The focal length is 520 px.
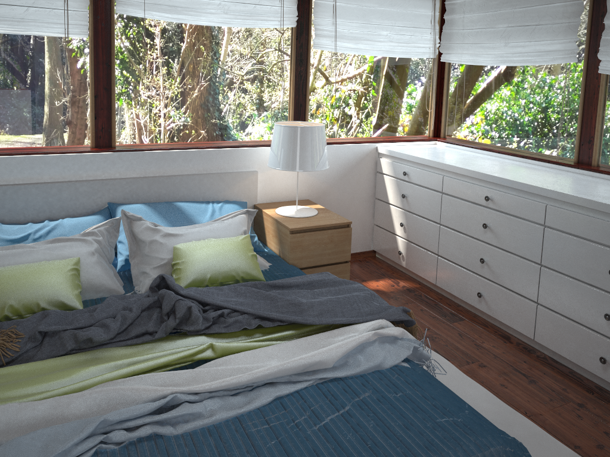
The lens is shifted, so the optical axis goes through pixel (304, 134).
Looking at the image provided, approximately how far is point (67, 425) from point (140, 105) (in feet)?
6.93

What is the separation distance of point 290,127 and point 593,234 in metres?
1.72

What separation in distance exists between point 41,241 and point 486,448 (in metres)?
2.21

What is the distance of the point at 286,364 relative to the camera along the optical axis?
6.04ft

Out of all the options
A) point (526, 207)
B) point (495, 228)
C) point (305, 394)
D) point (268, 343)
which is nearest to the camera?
point (305, 394)

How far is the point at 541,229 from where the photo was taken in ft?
8.90

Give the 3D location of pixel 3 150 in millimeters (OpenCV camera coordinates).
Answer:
(-1755, 93, 3029)

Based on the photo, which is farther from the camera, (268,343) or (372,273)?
(372,273)

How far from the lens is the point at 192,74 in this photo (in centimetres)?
347

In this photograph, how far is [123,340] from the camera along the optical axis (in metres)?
2.00

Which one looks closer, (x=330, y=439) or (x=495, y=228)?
(x=330, y=439)

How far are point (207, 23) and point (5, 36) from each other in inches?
46.3

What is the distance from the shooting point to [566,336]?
259cm

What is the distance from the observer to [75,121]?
3183 millimetres

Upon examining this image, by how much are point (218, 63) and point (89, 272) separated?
62.9 inches

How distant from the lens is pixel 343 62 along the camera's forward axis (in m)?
3.97

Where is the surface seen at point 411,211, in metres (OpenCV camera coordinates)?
(0.75, 0.55, 3.67)

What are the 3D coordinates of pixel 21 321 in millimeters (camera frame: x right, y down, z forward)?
(-1140, 754, 2088)

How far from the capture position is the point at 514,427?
212cm

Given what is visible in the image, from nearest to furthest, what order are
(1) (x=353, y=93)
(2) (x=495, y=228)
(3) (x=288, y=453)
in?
(3) (x=288, y=453)
(2) (x=495, y=228)
(1) (x=353, y=93)

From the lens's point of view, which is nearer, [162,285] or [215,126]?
[162,285]

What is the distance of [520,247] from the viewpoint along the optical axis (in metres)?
2.83

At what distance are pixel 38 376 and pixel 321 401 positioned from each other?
96cm
